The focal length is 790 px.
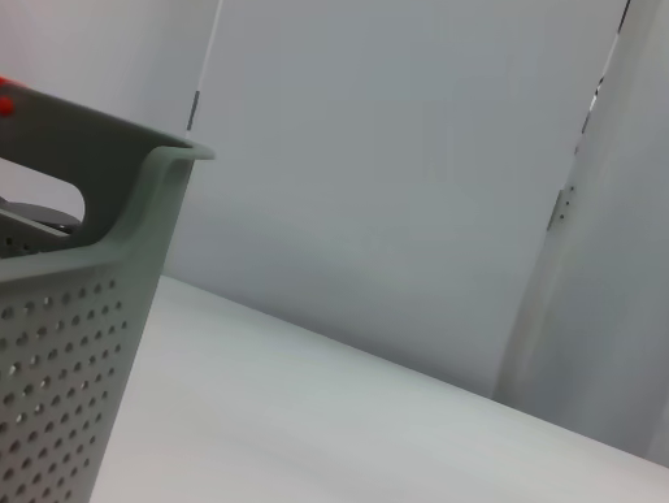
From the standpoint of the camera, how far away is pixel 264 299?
2.815 ft

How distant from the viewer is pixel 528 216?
795 mm

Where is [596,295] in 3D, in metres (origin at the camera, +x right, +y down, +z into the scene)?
(0.262, 0.044, 0.800)

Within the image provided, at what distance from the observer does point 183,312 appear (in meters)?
0.756

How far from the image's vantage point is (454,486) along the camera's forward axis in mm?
555

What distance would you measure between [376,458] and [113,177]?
0.296 meters

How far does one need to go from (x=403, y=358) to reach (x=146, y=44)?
1.329ft

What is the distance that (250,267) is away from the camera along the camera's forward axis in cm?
85.7

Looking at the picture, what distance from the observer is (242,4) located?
0.831 metres

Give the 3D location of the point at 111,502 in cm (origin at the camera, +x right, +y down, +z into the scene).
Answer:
(-11.5, 13.0, 40.9)

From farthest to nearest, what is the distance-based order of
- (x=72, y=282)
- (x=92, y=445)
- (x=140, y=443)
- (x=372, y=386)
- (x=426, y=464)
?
1. (x=372, y=386)
2. (x=426, y=464)
3. (x=140, y=443)
4. (x=92, y=445)
5. (x=72, y=282)

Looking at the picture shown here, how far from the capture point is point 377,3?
0.803 metres

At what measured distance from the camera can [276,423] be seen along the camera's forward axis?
57.0 cm

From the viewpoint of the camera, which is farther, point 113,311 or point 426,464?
point 426,464

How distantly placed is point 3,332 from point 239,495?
0.255 m

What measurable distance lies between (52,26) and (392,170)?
356 millimetres

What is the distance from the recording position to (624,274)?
80.0 centimetres

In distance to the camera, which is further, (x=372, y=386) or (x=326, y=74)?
(x=326, y=74)

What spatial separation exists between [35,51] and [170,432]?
12.28 inches

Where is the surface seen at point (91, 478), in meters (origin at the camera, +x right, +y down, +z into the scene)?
(-0.104, 0.097, 0.338)

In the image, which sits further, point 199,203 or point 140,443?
point 199,203

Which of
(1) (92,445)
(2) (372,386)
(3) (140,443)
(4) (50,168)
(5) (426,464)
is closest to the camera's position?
(1) (92,445)

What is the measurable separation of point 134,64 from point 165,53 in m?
0.054
